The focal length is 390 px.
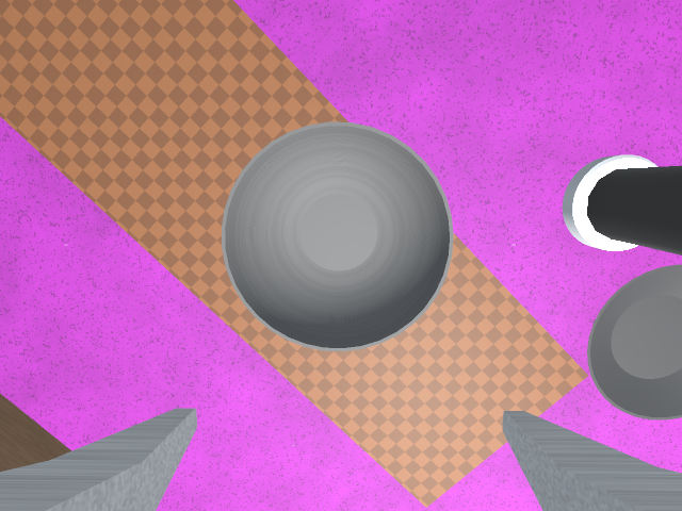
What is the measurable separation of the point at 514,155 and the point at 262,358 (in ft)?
1.072

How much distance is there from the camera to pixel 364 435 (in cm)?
43.1

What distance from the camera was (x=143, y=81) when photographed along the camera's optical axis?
0.367 meters

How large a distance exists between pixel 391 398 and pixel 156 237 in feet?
0.980

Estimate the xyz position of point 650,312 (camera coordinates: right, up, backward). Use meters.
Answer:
(0.316, -0.058, -0.398)

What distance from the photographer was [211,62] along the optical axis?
0.363 m

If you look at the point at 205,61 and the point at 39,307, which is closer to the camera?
the point at 205,61

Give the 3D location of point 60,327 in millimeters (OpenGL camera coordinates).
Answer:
(-297, -76, -413)

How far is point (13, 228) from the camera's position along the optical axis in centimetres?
39.5

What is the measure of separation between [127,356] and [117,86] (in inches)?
10.73

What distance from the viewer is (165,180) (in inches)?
15.10

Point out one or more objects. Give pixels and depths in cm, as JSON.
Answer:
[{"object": "plate", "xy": [640, 346], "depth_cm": 40.4}, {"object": "bowl", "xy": [337, 236], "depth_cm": 38.8}]

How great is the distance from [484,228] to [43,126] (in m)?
0.441

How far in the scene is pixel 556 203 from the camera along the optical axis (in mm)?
384

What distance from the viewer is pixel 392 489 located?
0.444 meters

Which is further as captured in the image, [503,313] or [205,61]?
[503,313]

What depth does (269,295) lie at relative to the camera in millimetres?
360
